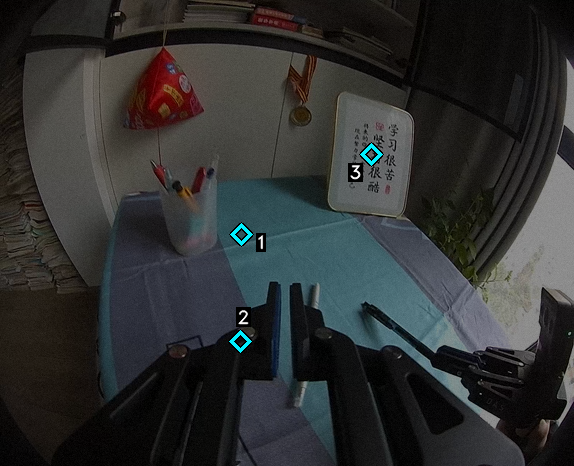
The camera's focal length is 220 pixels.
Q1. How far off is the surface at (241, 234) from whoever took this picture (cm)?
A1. From the viewpoint of this photo, the surface at (241, 234) is 32.5 centimetres away.

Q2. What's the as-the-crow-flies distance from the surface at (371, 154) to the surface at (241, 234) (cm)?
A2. The surface at (241, 234) lies at a distance from the surface at (371, 154) of about 29.3 centimetres.

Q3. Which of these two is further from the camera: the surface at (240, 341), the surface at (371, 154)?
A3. As for the surface at (240, 341) and the surface at (371, 154), the farther away is the surface at (371, 154).

